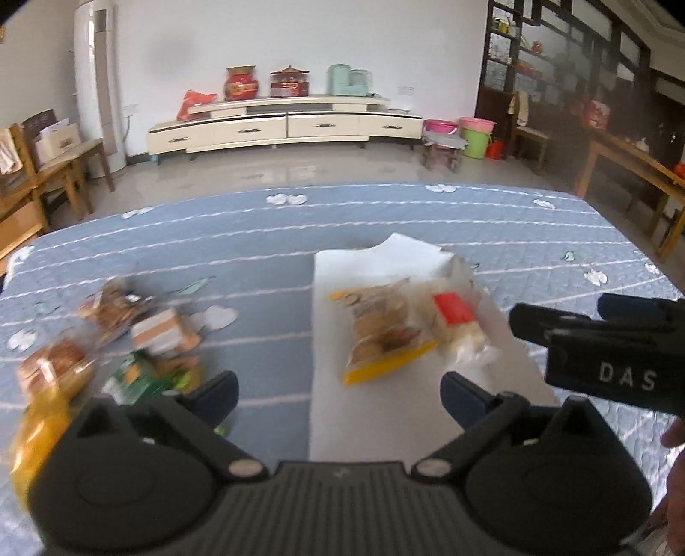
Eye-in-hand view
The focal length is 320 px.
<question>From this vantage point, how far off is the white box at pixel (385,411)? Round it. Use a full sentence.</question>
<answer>The camera sees the white box at pixel (385,411) at a depth of 10 inches.</answer>
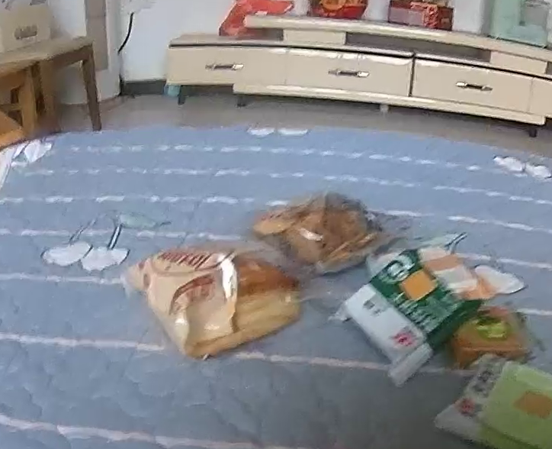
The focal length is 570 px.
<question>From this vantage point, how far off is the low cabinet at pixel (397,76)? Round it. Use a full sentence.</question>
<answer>The camera sees the low cabinet at pixel (397,76) at a depth of 101 inches.</answer>
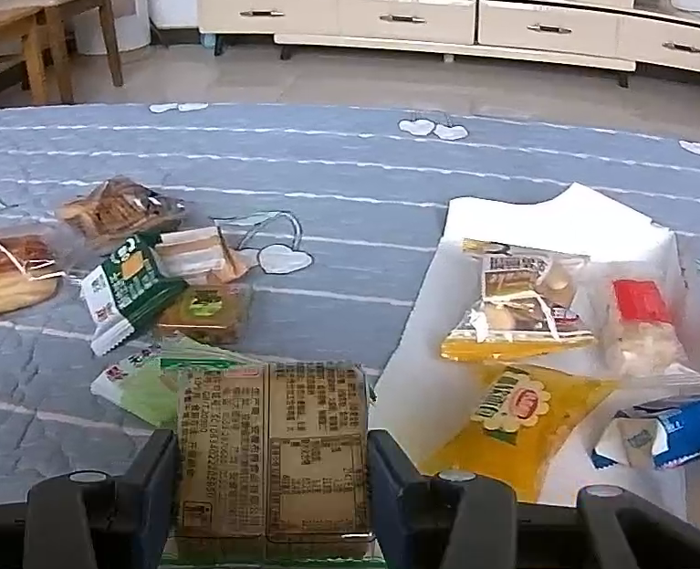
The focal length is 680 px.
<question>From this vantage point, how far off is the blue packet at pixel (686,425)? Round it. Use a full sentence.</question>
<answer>The camera sees the blue packet at pixel (686,425) at a depth of 10 inches.</answer>
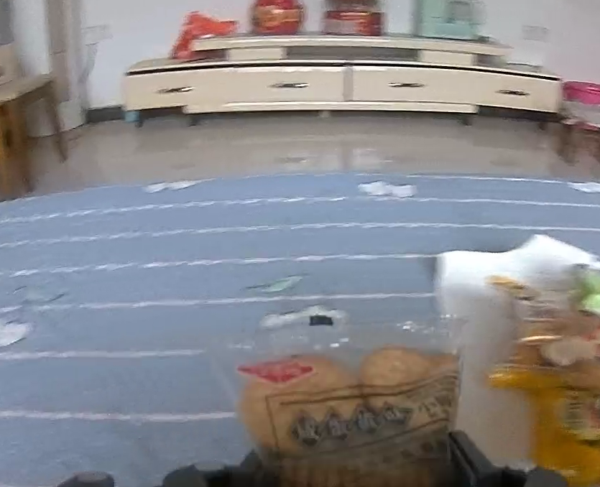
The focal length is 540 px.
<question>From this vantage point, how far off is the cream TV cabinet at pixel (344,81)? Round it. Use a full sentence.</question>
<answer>The camera sees the cream TV cabinet at pixel (344,81) at a depth of 103 inches.</answer>
